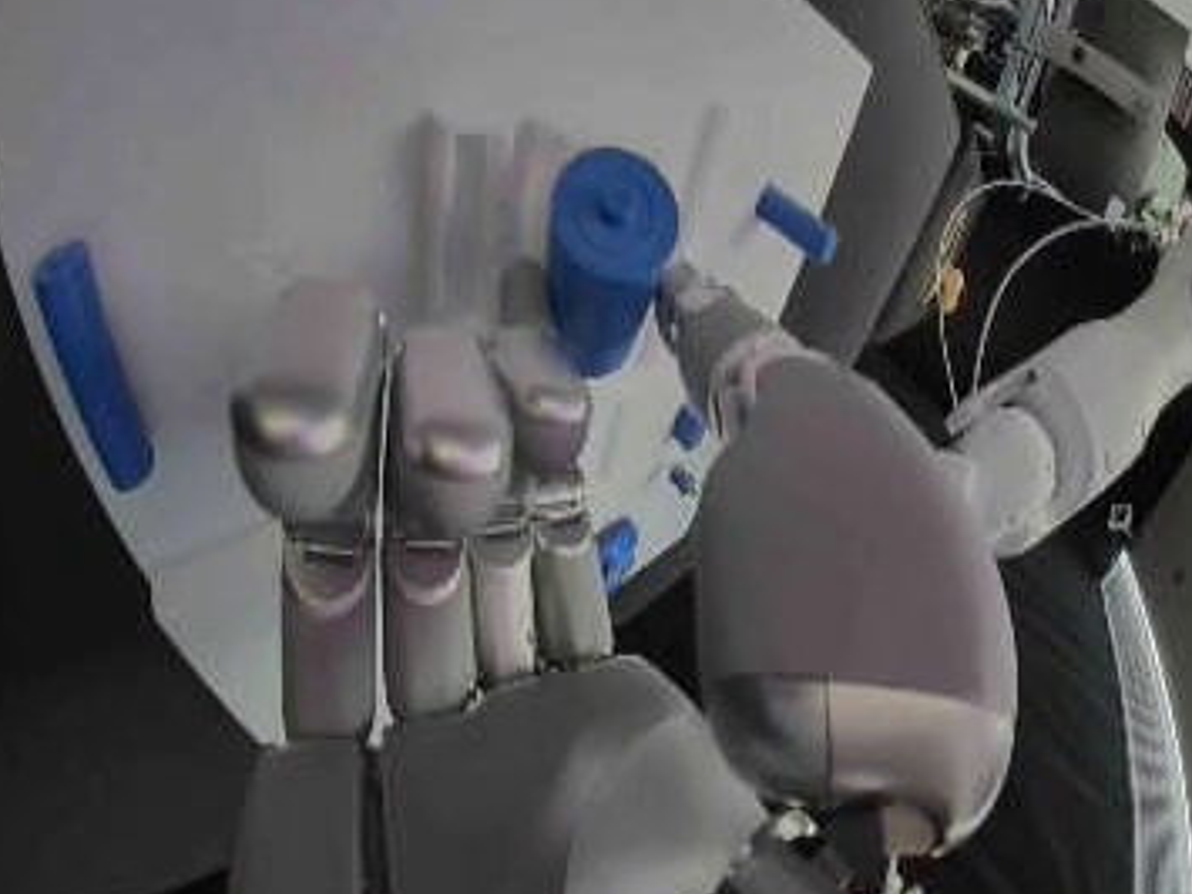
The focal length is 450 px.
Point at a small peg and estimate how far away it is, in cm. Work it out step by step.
Pixel: (794, 220)
Edge pixels: (759, 194), (835, 255)
Span in the image = √((835 − 759)² + (255 − 194)²) = 97 px
Physical span ≈ 4.6 cm
Depth = focal length × physical span / span in the image = 450 × 4.6 / 97 = 21.3 cm
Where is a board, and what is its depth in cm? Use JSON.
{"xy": [256, 5], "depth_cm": 6.4}
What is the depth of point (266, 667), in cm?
15.7
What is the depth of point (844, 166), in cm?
27.8
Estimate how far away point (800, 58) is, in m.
0.18
